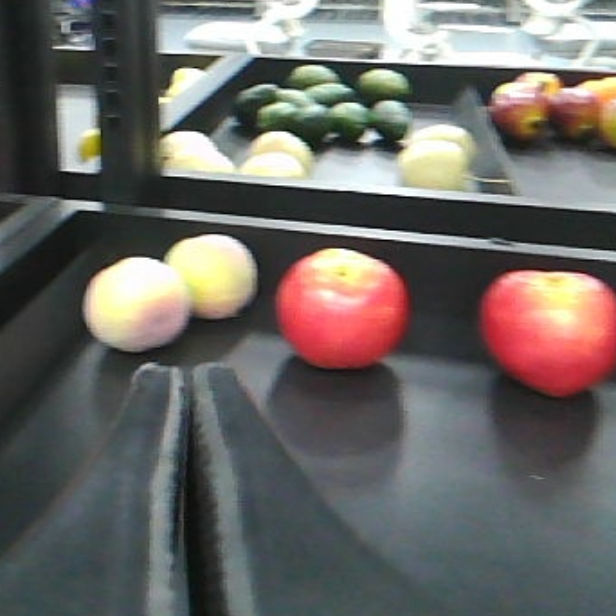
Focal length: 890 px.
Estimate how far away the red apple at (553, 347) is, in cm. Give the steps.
Actual size ≈ 9.0 cm
Opposite edges: (553, 272), (553, 395)
Apparent size = 395 - 272 = 123 px
Distance = focal length × actual size / apparent size = 890 × 9.0 / 123 = 65.1 cm
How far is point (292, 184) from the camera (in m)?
0.911
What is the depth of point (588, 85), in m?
1.352
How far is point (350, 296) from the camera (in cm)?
66.8
